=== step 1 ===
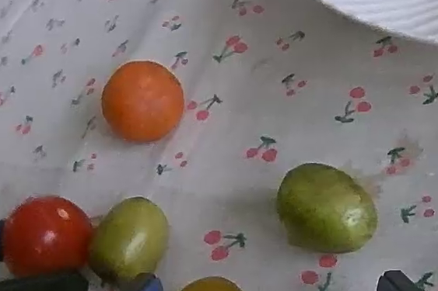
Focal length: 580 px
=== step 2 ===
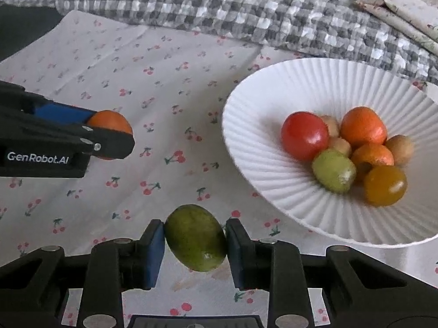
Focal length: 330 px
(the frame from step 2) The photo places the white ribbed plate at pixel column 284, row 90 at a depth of 295mm.
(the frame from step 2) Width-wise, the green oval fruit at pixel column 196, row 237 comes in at 23mm.
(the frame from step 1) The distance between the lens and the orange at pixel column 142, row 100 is 247mm.
